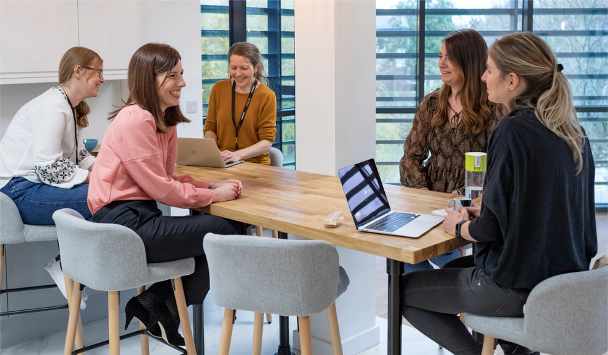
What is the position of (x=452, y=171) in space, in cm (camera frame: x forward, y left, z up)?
(273, -67, 3)

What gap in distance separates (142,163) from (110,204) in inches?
8.6

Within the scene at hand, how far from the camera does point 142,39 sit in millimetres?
4461

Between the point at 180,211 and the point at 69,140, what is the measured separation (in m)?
1.74

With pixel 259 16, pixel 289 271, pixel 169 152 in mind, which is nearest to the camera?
pixel 289 271

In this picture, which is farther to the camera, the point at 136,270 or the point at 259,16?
the point at 259,16

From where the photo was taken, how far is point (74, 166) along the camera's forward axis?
292 centimetres

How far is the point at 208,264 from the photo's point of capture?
1.99 meters

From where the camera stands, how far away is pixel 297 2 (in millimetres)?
2859

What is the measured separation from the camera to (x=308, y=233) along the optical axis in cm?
199

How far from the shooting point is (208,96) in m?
5.28

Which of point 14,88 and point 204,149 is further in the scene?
point 14,88

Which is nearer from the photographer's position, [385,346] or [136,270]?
[136,270]

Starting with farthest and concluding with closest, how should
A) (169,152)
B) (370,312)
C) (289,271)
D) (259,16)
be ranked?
(259,16)
(370,312)
(169,152)
(289,271)

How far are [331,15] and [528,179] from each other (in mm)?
1358

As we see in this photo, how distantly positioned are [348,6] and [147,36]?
7.27 feet

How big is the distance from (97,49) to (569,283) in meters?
3.44

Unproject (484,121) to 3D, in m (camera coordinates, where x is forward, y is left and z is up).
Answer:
(2.64, -0.79, 0.24)

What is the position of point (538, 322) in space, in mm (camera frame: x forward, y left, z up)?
(1715, -668, -413)

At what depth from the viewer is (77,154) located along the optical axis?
3102 mm

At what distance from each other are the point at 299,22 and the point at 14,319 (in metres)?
2.09

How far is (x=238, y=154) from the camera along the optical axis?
3355 millimetres

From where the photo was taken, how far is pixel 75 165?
116 inches
